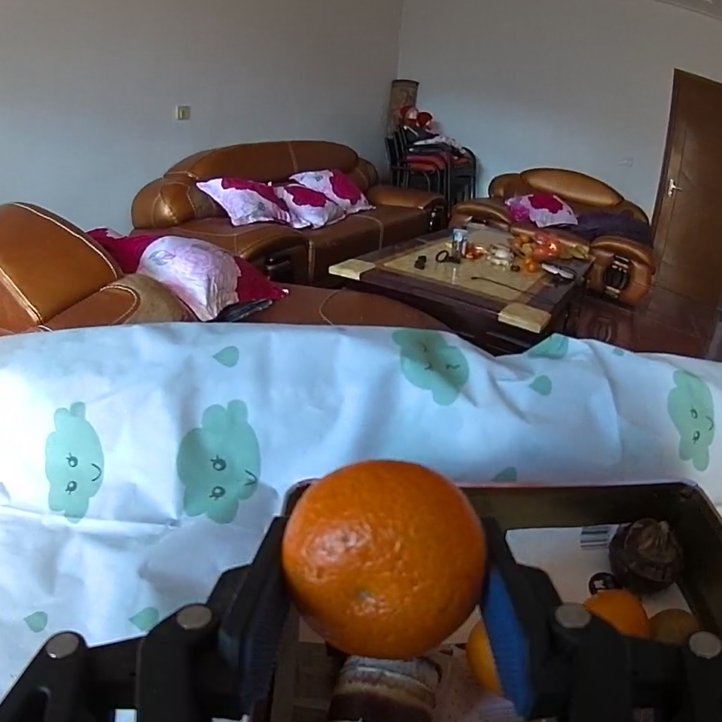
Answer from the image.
open gripper how much for the orange near (382, 541)? Reply in plain English.
The span of the orange near (382, 541) from edge to edge is 44 mm.
